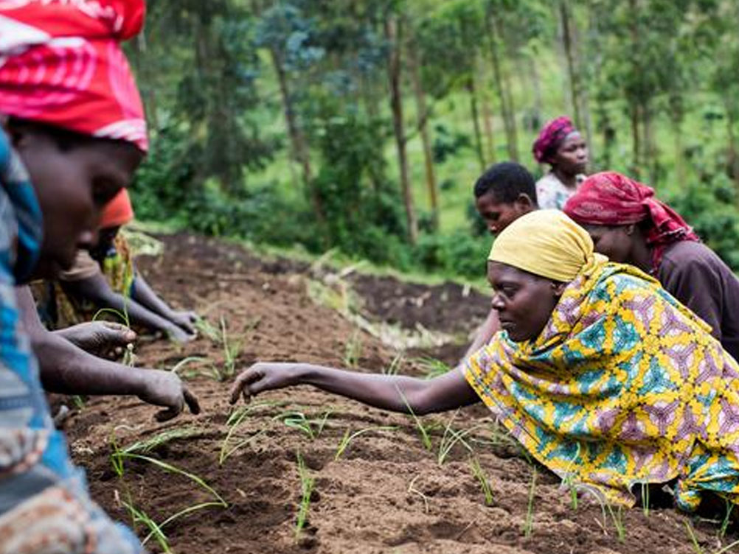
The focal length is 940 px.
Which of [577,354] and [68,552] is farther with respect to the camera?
[577,354]

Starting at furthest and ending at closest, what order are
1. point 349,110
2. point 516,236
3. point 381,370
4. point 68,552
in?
point 349,110
point 381,370
point 516,236
point 68,552

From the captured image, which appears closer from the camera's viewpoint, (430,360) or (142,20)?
(142,20)

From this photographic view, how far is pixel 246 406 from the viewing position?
3.96 m

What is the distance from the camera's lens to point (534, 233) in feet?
11.4

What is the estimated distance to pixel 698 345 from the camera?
11.6 ft

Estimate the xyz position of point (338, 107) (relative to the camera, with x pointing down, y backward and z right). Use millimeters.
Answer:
(-3272, -18155, -603)

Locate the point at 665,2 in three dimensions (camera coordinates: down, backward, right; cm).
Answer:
(-524, -1797, 565)

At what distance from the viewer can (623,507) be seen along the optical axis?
136 inches

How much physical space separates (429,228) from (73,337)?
18.5m

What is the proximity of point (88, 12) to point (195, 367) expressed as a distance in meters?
3.36

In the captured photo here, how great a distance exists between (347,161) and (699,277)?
14.3 metres

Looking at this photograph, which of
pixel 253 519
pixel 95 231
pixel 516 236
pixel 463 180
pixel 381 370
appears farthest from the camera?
pixel 463 180

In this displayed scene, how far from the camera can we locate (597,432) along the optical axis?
359cm

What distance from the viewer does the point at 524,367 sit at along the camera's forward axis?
3796mm

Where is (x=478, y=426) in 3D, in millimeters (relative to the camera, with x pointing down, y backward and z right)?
(691, -4343, 501)

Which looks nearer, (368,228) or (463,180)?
(368,228)

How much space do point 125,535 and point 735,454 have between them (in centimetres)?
256

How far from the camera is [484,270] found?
56.4ft

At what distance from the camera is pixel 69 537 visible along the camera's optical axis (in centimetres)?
150

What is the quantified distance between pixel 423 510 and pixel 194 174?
16450 mm

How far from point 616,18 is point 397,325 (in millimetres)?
11335

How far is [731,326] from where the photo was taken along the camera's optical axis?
418cm
